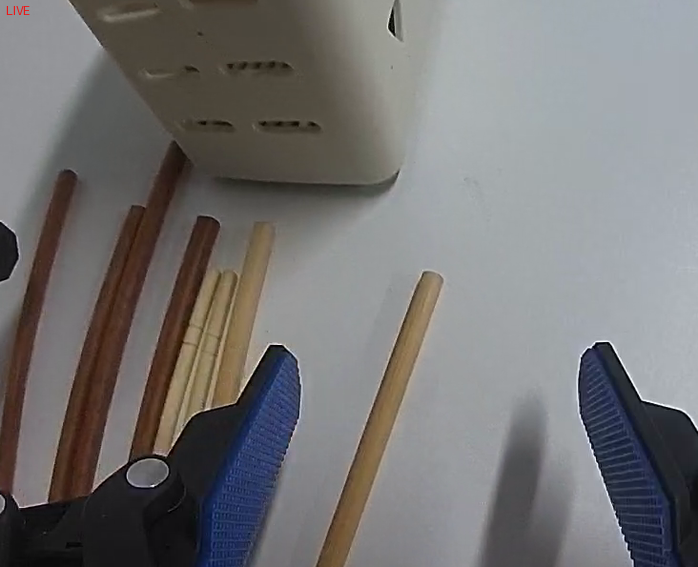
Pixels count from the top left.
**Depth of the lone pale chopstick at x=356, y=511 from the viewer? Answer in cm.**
13.6 centimetres.

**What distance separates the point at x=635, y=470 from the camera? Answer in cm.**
8.2 centimetres.

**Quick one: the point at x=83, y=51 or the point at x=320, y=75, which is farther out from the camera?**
The point at x=83, y=51.

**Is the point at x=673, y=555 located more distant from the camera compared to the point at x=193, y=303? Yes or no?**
No.

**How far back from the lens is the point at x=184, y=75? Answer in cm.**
13.6 centimetres.

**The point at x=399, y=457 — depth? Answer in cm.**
13.8 centimetres.

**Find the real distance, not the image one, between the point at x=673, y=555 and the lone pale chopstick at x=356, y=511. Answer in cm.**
8.5 centimetres.

